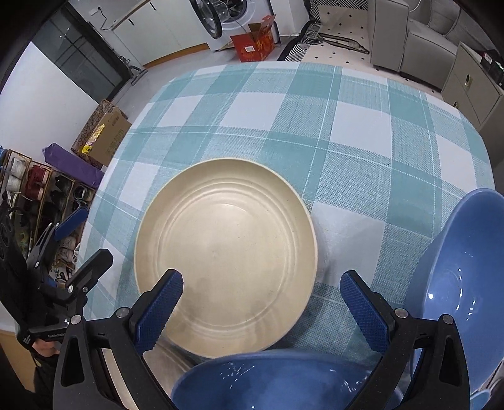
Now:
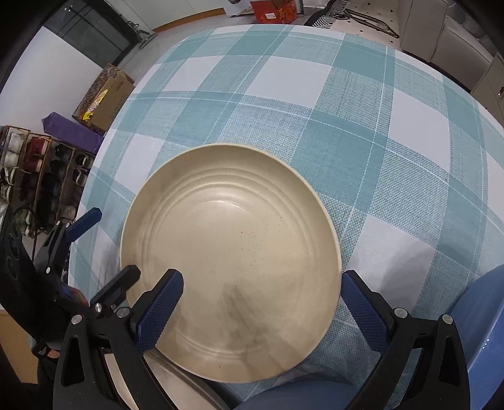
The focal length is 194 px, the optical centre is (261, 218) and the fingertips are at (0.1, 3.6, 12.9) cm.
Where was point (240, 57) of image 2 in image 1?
[216, 96]
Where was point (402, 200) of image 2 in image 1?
[344, 187]
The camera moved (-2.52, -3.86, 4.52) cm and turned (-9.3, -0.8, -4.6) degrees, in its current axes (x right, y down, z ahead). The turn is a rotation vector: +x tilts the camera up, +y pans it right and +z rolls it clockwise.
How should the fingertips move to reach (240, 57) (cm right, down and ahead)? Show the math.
In image 1: (216, 96)
Lens distortion: too large to triangulate
Depth by eye ≈ 18.8 cm
Right of the camera ≈ -2.7 cm
Down from the camera ≈ -21.1 cm
Offset = (right, down, depth) - fingertips = (-2.7, -21.1, 18.8) - (0.1, 3.6, 12.9) = (-2.8, -24.7, 5.9) cm
If I closed now, would that point be between the fingertips? no
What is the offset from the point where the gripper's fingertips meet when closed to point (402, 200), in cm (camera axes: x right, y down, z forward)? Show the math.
In image 1: (344, 187)
Lens distortion: too large to triangulate
Depth by eye ≈ 12.7 cm
Right of the camera ≈ 11.5 cm
Down from the camera ≈ -1.4 cm
Offset = (right, down, depth) - fingertips = (11.5, -1.4, 12.7) - (0.1, 3.6, 12.9) = (11.4, -5.0, -0.2) cm
If I closed now, would that point be between the fingertips? no
